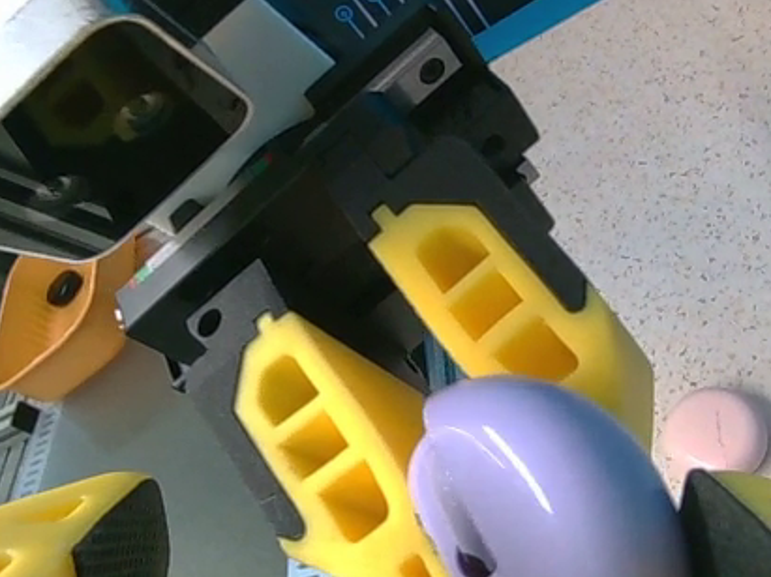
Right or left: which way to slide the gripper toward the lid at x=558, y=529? For the lid at x=558, y=529, it's right.
